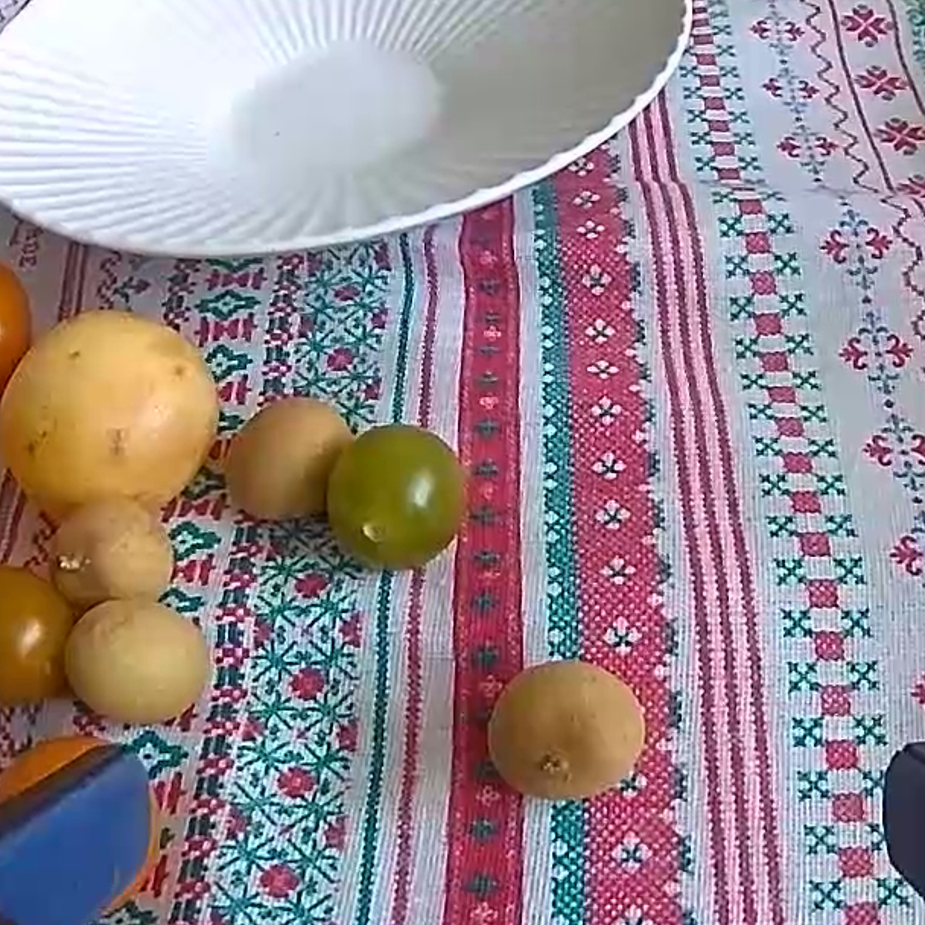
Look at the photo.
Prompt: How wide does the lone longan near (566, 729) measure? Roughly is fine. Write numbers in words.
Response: three centimetres

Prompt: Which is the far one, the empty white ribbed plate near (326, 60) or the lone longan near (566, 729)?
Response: the empty white ribbed plate

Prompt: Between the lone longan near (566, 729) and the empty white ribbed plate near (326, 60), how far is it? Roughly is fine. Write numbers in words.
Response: twenty-five centimetres

